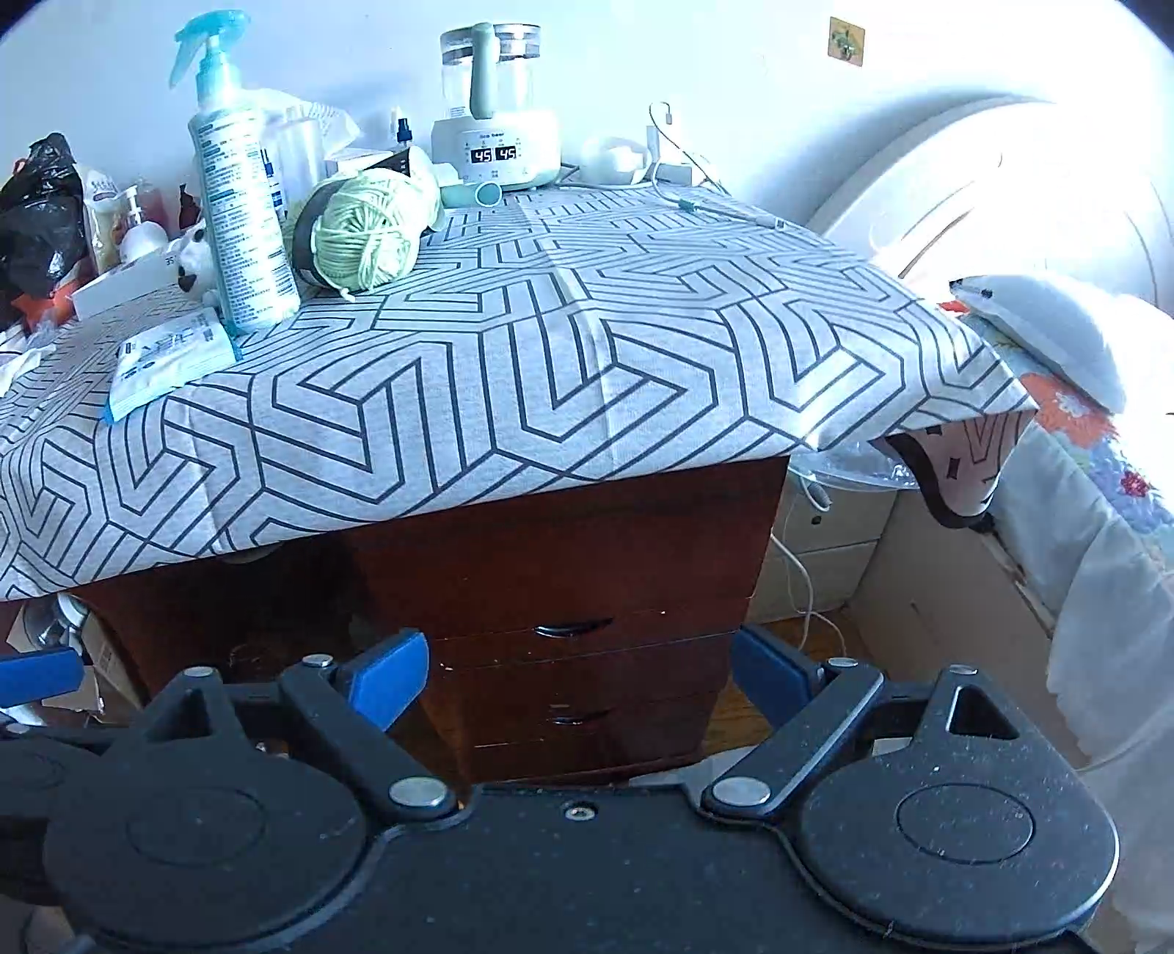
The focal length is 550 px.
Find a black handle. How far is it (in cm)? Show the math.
Position in the image: (569, 630)
Opposite edges: (536, 633), (605, 626)
Span in the image = sqrt((605 - 536)^2 + (633 - 626)^2) = 69 px
Actual span: about 6.3 cm
Distance = focal length * actual span / span in the image = 550 * 6.3 / 69 = 50.2 cm
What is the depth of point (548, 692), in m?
0.547
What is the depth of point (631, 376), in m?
0.222
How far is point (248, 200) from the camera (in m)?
0.224
